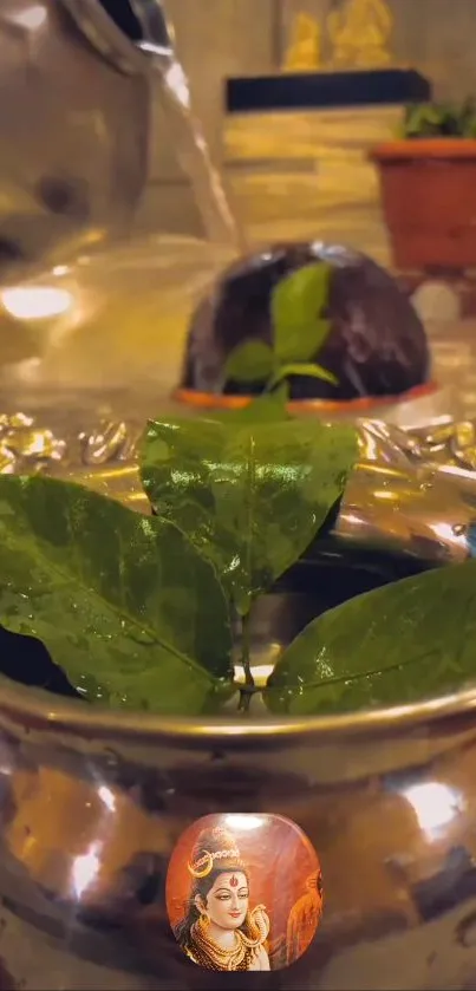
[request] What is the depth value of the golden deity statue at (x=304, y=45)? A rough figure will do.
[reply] The golden deity statue at (x=304, y=45) is at a depth of 117 cm.
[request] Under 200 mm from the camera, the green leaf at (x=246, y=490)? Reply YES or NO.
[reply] NO.
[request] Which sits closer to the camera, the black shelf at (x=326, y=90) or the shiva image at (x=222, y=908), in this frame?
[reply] In this photo, of the black shelf at (x=326, y=90) and the shiva image at (x=222, y=908), the one closer to the camera is the shiva image.
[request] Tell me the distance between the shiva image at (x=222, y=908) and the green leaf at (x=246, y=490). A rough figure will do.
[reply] Measured point to point, the shiva image at (x=222, y=908) and the green leaf at (x=246, y=490) are 9 cm apart.
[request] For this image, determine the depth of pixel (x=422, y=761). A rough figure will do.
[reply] Pixel (x=422, y=761) sits 37 cm from the camera.
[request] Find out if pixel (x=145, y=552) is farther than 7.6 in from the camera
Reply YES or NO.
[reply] YES.
